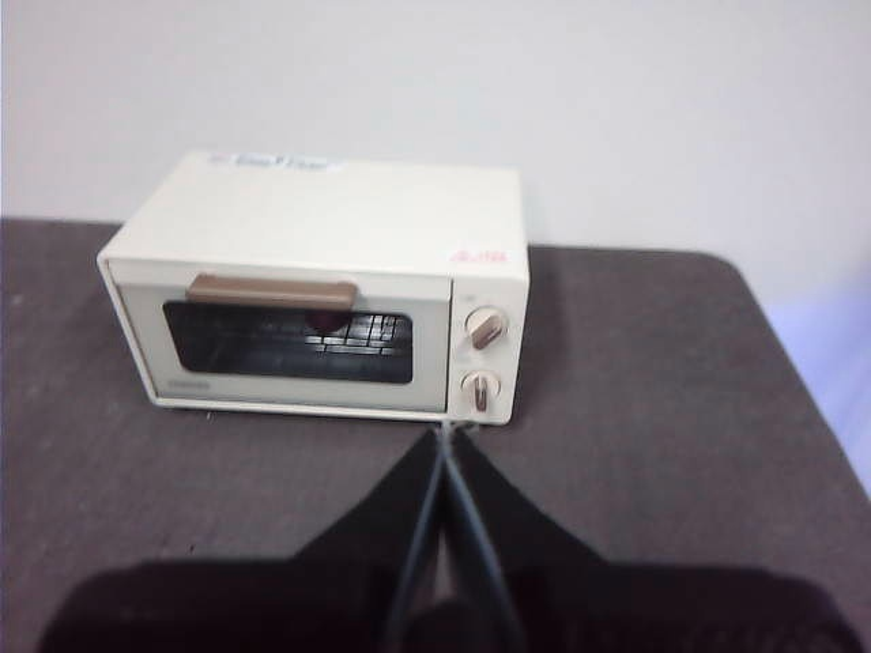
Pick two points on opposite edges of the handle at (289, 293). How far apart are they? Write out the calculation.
True span ≈ 13.3 cm
Edge pixels: (188, 287), (354, 297)
Apparent span = √((354 - 188)² + (297 - 287)²) = 166 px
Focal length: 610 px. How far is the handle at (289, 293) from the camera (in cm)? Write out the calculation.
Distance from the camera = focal length · true span / apparent span = 610 · 13.3 / 166 = 48.9 cm
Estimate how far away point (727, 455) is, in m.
0.631
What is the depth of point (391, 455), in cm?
61.3
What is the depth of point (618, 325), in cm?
78.8
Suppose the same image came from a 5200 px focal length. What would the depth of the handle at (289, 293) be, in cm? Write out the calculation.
Distance from the camera = focal length · true span / apparent span = 5200 · 13.3 / 166 = 416.6 cm
